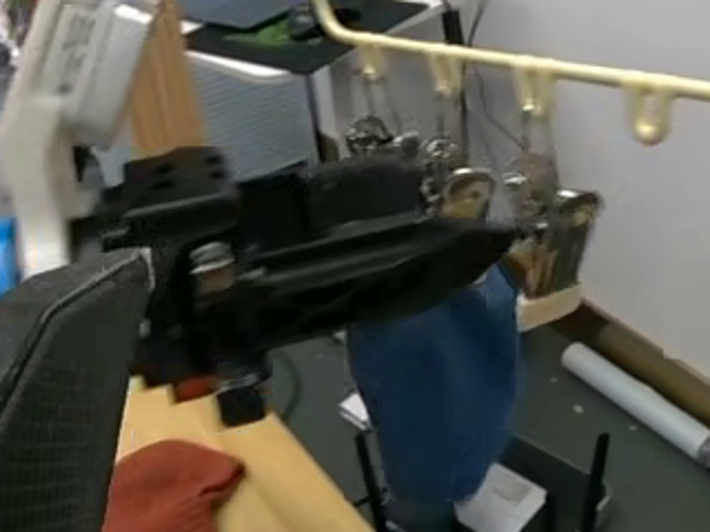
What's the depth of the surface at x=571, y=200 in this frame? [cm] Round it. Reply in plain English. 21 cm.
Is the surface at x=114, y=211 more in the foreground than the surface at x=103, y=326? no
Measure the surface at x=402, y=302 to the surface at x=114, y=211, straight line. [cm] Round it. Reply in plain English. ~7 cm
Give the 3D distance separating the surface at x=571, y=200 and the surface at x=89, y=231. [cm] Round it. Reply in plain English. Around 12 cm, point to point.
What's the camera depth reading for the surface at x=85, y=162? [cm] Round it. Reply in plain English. The depth is 20 cm.
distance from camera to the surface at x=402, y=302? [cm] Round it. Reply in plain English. Estimated at 21 cm.
